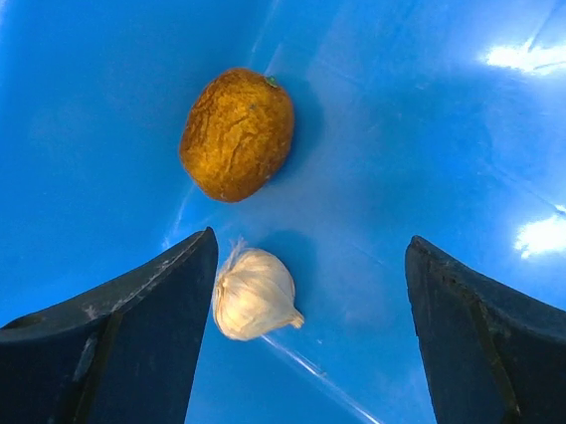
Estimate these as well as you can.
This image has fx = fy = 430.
* **side offset from the fingertips to the garlic bulb:** Left by 3 cm.
* **side offset from the fingertips to the brown food:** Left by 3 cm.
* **jaw tips to the brown food forward along the approach axis:** 7 cm.
* **camera range to the garlic bulb:** 22 cm.
